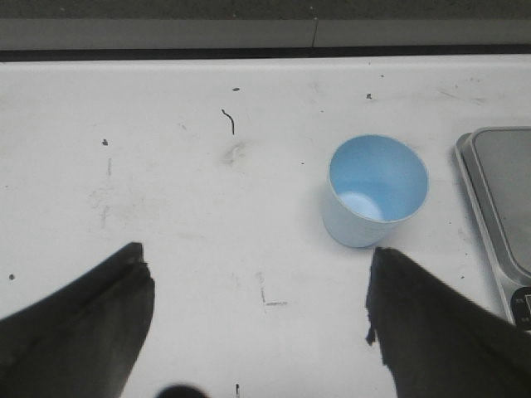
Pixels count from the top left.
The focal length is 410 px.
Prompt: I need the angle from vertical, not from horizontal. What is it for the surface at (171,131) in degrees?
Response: roughly 90 deg

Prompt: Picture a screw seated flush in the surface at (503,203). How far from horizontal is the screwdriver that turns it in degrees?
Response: roughly 87 deg

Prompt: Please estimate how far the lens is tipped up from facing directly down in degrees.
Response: roughly 27 deg

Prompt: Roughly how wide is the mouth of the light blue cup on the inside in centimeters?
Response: roughly 7.1cm

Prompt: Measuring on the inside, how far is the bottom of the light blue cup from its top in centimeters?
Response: roughly 7.8cm

